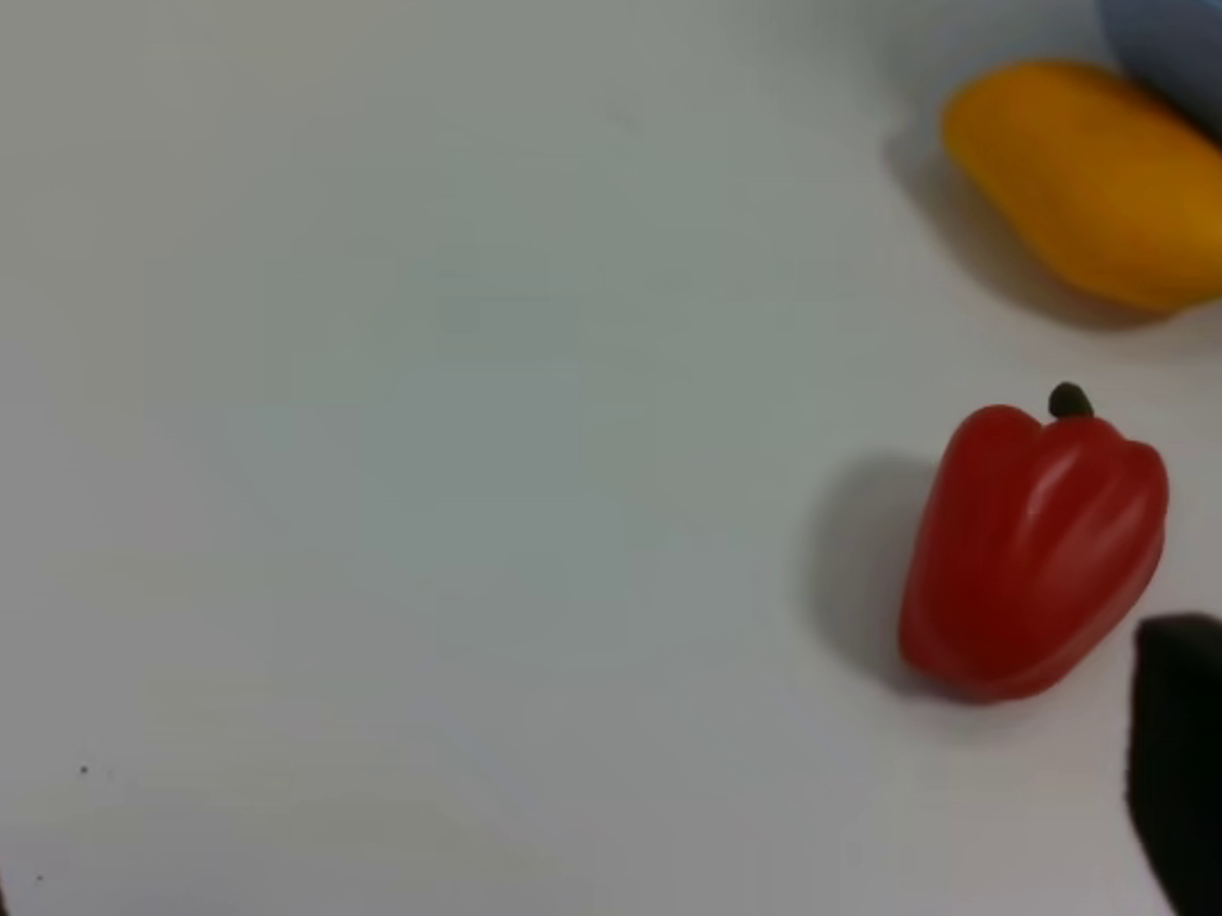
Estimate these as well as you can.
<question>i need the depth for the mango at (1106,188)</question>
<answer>39.7 cm</answer>
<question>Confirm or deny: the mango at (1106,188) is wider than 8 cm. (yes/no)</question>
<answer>No</answer>
